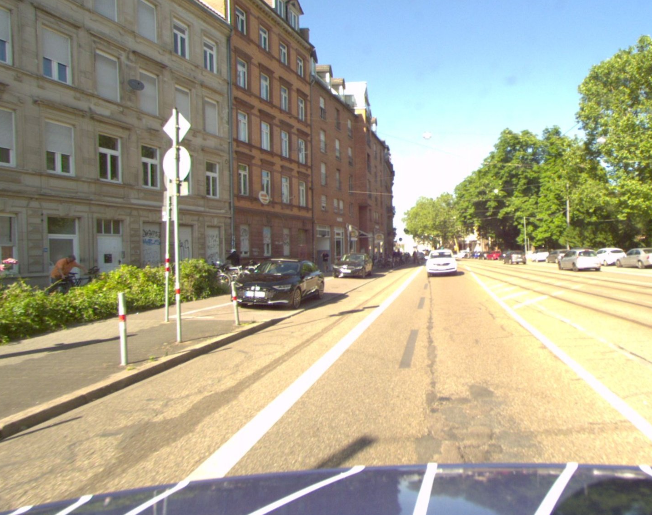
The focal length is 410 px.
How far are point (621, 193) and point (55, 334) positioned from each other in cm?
4641

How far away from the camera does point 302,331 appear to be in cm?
989

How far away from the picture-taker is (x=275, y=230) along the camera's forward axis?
98.0ft

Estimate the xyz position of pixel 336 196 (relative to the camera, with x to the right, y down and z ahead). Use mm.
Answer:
(1372, -5444, 37830)

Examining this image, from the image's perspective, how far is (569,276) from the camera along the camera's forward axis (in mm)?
21547

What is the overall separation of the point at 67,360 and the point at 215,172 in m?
19.1

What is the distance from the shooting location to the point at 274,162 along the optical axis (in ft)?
97.9

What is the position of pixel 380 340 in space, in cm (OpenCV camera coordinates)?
(112, 161, 801)

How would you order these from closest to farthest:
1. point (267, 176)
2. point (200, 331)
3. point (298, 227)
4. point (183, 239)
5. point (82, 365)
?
point (82, 365) < point (200, 331) < point (183, 239) < point (267, 176) < point (298, 227)

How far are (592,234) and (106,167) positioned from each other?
44926 millimetres

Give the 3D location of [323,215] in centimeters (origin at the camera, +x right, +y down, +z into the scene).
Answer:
(27, -350, 3556)

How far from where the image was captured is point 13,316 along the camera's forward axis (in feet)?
32.1

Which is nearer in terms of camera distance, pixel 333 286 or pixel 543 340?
pixel 543 340

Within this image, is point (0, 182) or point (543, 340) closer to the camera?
point (543, 340)

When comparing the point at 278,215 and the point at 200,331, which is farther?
the point at 278,215

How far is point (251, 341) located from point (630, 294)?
12300 mm

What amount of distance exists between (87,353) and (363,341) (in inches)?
182

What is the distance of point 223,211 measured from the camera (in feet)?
84.5

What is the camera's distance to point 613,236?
1591 inches

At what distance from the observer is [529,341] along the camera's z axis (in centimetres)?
695

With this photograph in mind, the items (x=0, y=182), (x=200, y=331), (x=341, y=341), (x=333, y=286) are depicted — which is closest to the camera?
(x=341, y=341)

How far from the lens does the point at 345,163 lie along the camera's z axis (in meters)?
39.9

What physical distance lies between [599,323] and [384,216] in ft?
151
